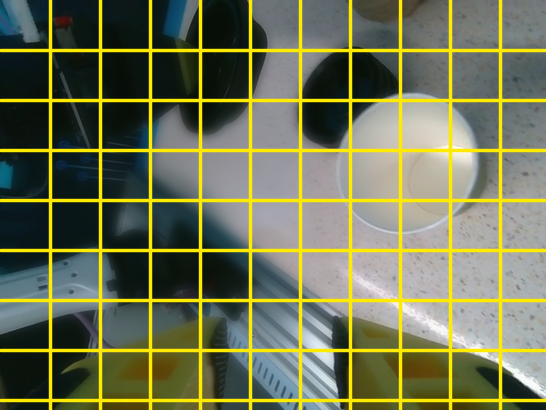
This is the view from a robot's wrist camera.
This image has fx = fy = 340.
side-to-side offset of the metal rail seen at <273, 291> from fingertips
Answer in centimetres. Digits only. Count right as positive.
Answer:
-0.4
